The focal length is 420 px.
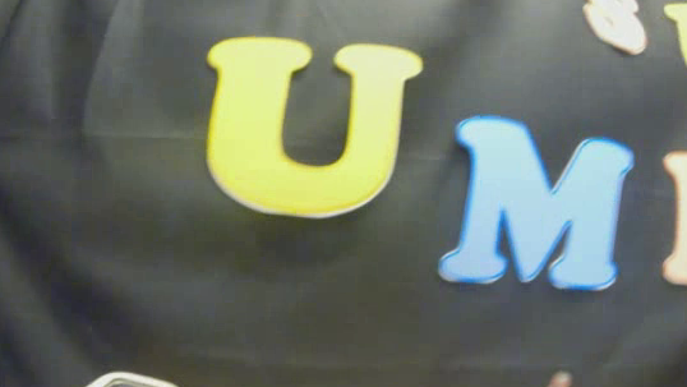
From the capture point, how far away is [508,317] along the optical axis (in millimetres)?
625

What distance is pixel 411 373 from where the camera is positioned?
0.631 meters

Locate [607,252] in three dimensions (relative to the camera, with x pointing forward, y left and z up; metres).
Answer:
(0.628, -0.485, -0.106)

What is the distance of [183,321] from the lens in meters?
0.620

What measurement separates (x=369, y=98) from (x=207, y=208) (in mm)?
320

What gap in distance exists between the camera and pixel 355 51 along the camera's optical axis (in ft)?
2.067

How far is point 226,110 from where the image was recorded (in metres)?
0.613

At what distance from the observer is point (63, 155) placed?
597 mm

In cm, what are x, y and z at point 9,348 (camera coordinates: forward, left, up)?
(60.1, 72.4, -36.0)

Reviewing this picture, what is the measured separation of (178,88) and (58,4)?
0.383m

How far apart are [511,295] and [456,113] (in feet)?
1.162

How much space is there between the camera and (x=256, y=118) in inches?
24.31

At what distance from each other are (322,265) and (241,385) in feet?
0.967

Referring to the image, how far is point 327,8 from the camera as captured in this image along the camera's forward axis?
2.119 ft

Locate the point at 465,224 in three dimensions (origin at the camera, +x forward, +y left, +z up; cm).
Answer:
(62.6, -19.4, -5.2)

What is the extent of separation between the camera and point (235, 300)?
24.47 inches

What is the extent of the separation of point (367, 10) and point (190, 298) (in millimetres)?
633

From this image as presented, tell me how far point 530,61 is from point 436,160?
286 mm
